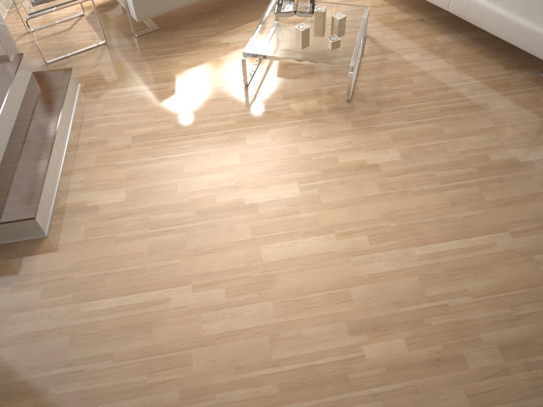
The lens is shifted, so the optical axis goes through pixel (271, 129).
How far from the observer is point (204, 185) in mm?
2472

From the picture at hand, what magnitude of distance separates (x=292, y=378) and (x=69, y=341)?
92 centimetres

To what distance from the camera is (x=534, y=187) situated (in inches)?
93.7

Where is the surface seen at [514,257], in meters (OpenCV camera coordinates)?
(1.10, 0.58, 2.10)

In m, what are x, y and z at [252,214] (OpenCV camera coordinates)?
(-0.10, 0.43, 2.33)

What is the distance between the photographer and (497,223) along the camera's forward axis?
2234mm

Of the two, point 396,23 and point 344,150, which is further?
point 396,23

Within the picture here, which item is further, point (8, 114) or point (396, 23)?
point (396, 23)

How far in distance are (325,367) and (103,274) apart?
1060 mm

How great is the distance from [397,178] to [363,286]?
661mm

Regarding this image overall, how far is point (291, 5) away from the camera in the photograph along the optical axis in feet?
10.5

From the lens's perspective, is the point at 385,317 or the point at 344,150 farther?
the point at 344,150

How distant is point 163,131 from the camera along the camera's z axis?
2.78 m

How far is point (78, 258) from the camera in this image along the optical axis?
7.17ft

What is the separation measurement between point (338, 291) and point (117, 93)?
193 centimetres

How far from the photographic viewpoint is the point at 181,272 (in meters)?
2.11

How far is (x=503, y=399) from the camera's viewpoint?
1.69m

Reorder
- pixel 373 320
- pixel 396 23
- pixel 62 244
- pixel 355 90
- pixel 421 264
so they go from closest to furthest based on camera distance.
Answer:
1. pixel 373 320
2. pixel 421 264
3. pixel 62 244
4. pixel 355 90
5. pixel 396 23

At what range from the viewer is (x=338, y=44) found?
2.88 m

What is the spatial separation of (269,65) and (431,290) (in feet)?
5.94

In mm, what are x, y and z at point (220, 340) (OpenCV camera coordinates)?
(-208, 859, 1887)

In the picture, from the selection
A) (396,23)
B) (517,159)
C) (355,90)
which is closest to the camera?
(517,159)

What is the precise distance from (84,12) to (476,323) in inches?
138
